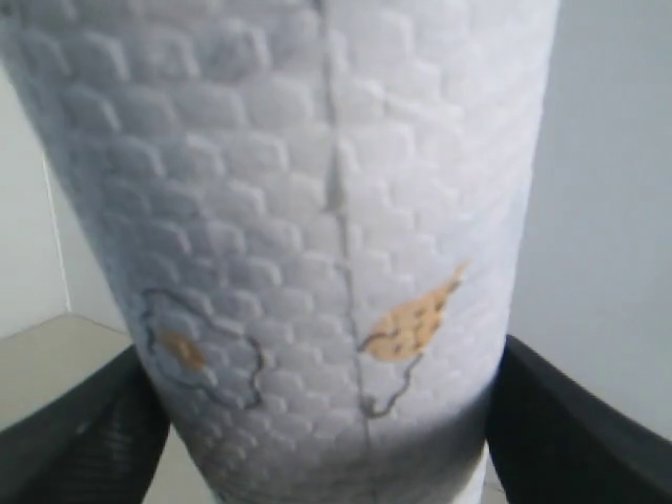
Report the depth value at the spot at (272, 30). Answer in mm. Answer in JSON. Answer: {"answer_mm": 46}
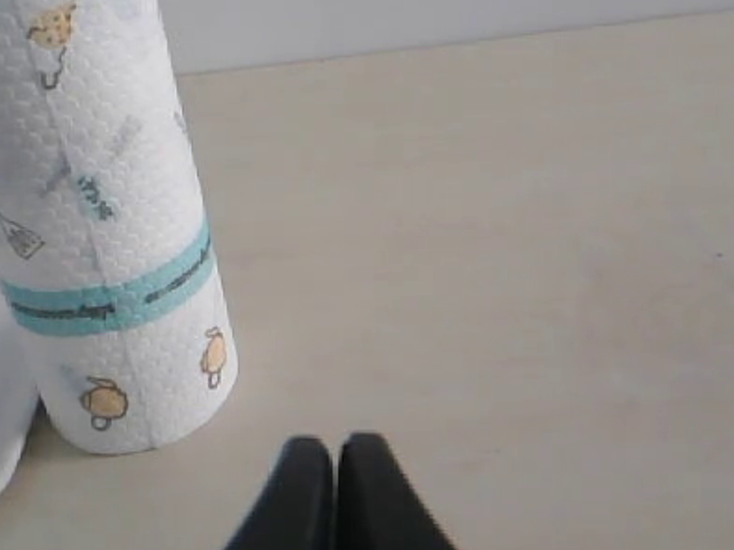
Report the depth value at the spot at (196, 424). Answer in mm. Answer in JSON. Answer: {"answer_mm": 377}
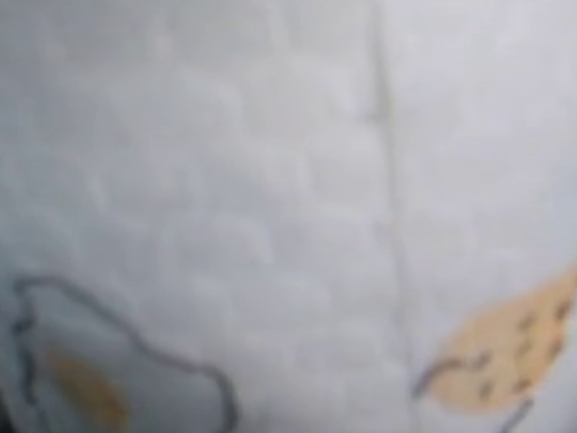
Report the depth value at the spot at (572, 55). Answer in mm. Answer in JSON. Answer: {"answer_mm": 60}
